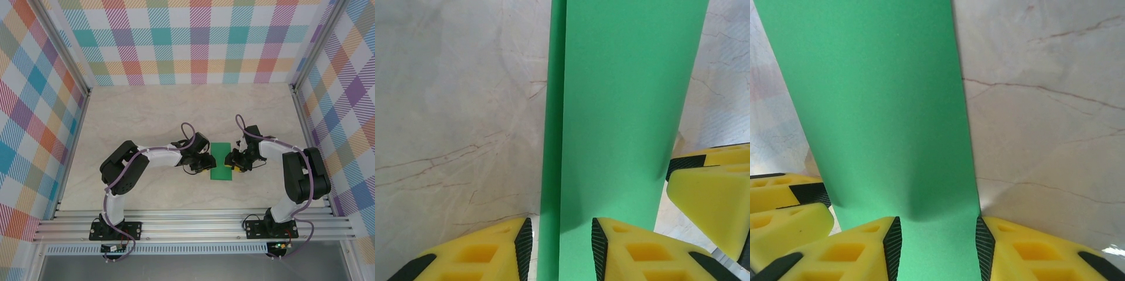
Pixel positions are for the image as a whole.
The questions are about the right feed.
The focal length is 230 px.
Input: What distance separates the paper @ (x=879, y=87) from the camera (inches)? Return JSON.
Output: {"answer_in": 3.4}
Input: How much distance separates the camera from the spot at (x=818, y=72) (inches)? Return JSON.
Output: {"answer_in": 4.0}
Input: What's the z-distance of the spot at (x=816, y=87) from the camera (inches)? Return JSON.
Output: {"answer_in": 4.1}
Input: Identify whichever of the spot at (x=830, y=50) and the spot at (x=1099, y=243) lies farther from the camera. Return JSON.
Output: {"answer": "spot at (x=830, y=50)"}
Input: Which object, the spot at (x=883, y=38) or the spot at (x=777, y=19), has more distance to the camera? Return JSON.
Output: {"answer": "spot at (x=777, y=19)"}
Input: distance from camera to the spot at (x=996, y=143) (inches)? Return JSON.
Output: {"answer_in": 2.9}
